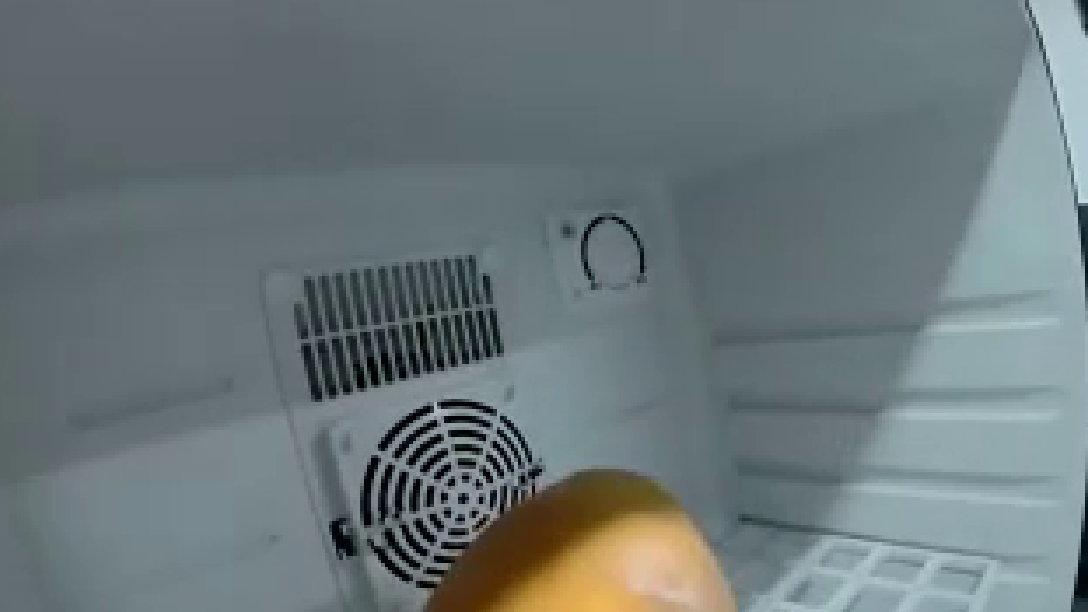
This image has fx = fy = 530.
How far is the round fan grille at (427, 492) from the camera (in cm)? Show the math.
Physical span ≈ 7.8 cm
Edge pixels: (370, 547), (507, 416)
Span in pixels = √((507 - 370)² + (547 - 416)²) = 190 px
Distance = focal length × physical span / span in pixels = 530 × 7.8 / 190 = 21.8 cm
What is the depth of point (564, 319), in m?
0.26
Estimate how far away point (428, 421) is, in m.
0.21
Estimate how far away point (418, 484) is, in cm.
20.1
